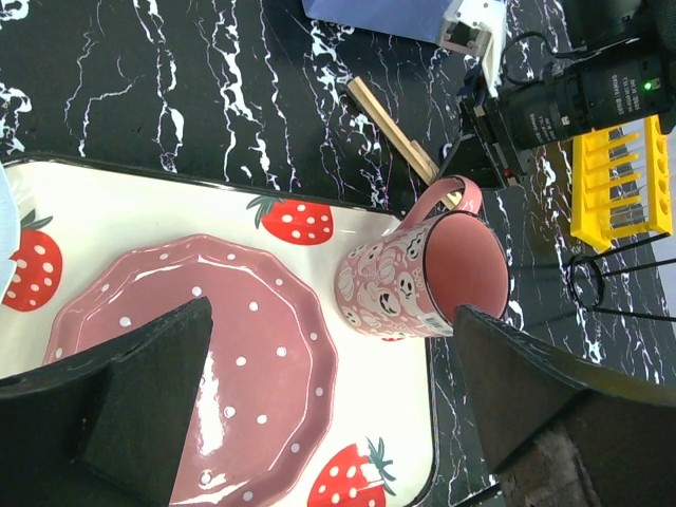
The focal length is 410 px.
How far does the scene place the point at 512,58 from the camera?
0.59 meters

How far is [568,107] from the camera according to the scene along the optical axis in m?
0.32

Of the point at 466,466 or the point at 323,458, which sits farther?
the point at 466,466

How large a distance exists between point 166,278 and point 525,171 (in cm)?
31.1

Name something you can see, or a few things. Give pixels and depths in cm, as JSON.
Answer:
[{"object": "strawberry tray", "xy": [158, 201], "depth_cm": 29.8}, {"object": "pink plate", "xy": [249, 342], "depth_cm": 30.6}]

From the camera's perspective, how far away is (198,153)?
328mm

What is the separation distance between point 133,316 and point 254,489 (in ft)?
0.48

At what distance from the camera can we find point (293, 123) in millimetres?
378

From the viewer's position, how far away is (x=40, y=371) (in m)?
0.08

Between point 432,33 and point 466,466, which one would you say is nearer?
point 466,466

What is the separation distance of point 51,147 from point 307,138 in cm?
20.1

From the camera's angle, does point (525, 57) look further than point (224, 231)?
Yes

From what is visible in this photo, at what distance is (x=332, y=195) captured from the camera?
38.5 centimetres

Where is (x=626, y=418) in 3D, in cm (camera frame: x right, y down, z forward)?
(4.4, 2.4, 6.2)

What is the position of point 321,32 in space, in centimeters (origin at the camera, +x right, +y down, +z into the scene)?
(-1.8, -22.9, 41.6)

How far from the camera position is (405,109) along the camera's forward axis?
0.46m

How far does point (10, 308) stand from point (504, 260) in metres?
0.33

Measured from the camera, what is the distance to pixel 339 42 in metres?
0.43
